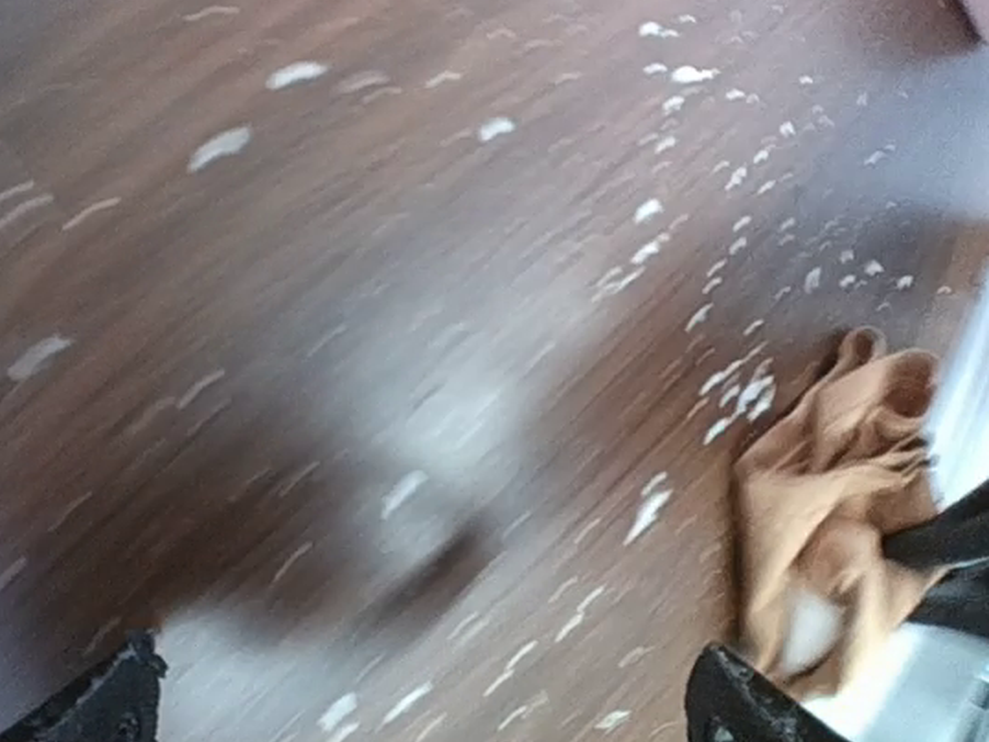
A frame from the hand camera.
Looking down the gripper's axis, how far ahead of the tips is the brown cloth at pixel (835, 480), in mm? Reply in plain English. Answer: Looking down the gripper's axis, the fingertips are behind the brown cloth at pixel (835, 480) by 63 millimetres.
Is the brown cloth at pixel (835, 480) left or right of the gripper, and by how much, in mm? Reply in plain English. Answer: The left-right offset of the brown cloth at pixel (835, 480) with respect to the end effector is 121 millimetres right.
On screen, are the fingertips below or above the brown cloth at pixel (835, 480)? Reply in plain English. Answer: The fingertips appear below the brown cloth at pixel (835, 480) in the picture.
